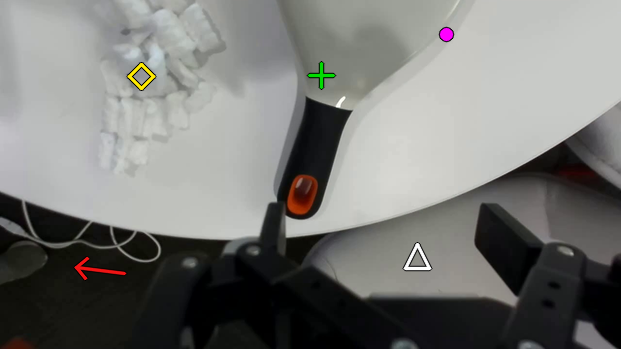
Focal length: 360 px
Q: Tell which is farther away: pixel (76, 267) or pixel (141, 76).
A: Pixel (76, 267)
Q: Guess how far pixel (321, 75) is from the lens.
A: 281 mm
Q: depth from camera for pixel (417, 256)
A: 682 mm
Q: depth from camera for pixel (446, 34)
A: 286 mm
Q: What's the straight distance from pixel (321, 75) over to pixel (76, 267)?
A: 1294 mm
